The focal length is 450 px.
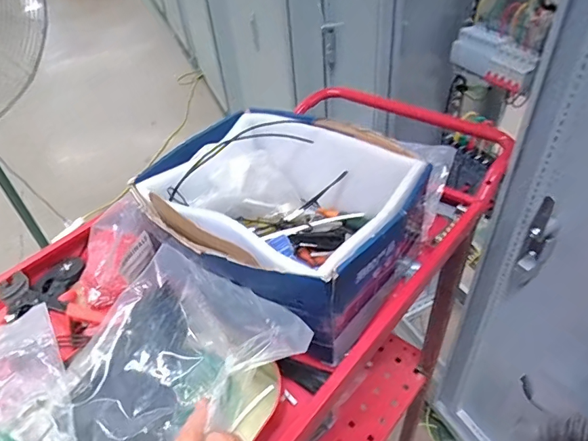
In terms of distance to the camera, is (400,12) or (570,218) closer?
(570,218)

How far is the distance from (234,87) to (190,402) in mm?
2032

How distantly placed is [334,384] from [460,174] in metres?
0.771

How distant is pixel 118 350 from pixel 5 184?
1.354 m

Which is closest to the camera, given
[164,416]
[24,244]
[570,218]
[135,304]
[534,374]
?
[164,416]

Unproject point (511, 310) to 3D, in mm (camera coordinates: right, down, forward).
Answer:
(382, 159, 787)

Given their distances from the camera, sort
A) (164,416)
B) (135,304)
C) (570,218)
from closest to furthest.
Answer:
(164,416)
(135,304)
(570,218)

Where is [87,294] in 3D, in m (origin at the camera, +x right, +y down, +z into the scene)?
(-0.249, 0.089, 0.540)

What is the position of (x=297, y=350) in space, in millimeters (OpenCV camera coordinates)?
(3, 111, 383)

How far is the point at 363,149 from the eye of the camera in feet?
1.707

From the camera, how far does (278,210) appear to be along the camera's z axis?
1.883ft

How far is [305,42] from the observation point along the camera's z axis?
55.16 inches

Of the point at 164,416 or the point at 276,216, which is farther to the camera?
the point at 276,216

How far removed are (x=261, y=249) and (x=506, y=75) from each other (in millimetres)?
693

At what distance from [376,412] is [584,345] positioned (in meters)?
0.353

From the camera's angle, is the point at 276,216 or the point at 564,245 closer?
the point at 276,216

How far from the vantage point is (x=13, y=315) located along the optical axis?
1.654 ft

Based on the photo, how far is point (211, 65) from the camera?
2.553 metres

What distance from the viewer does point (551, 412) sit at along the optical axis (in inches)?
31.86

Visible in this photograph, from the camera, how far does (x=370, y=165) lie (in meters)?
0.523

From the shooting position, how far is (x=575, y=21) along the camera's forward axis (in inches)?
19.27

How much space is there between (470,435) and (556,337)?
0.439 meters

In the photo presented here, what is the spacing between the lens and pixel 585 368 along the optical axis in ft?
2.384
